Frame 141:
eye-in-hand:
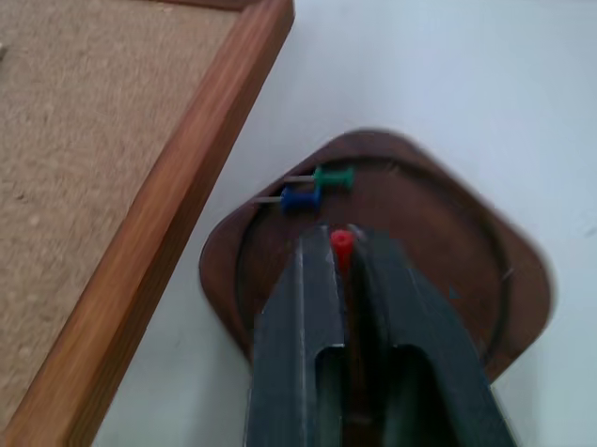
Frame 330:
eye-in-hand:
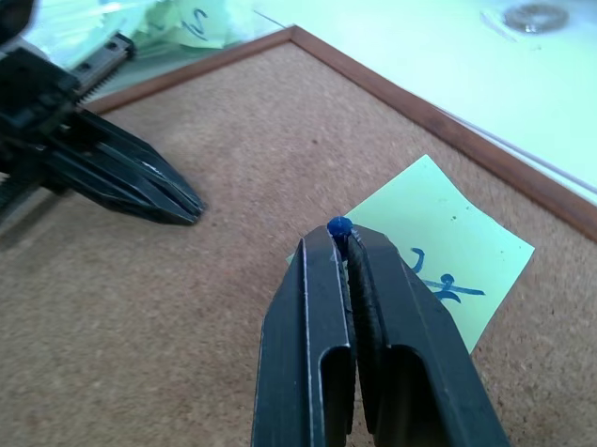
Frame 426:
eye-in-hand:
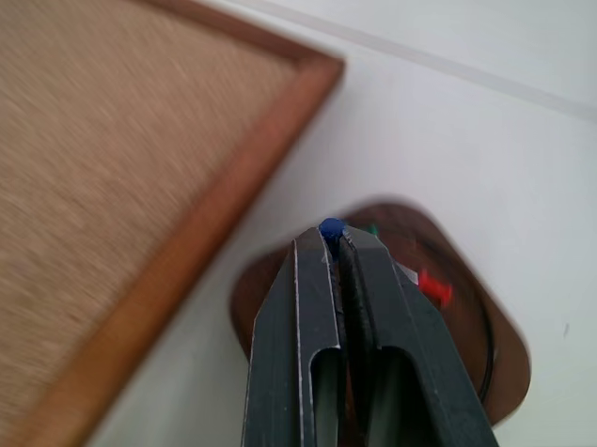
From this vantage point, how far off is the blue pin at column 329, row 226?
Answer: ~9 centimetres.
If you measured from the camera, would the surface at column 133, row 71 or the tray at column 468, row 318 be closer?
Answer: The tray at column 468, row 318.
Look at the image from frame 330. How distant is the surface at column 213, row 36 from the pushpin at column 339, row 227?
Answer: ~27 centimetres.
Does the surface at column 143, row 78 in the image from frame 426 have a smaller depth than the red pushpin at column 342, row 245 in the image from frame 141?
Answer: No.
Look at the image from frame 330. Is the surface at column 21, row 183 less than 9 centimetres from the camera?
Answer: No.
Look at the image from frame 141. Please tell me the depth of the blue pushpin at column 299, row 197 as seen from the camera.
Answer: ~13 centimetres.
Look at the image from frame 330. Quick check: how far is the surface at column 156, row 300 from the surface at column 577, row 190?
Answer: ~21 centimetres.
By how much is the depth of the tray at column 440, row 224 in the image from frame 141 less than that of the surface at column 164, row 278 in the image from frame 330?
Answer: 4 centimetres.
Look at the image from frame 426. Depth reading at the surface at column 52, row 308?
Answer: ~13 centimetres.
